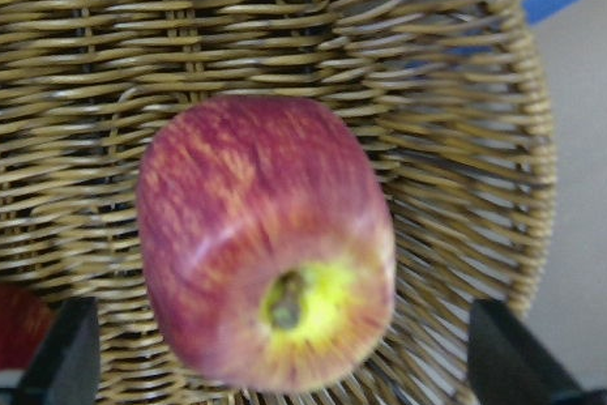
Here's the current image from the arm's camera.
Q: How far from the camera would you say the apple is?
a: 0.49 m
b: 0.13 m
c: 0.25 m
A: b: 0.13 m
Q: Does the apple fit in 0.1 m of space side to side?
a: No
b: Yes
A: b: Yes
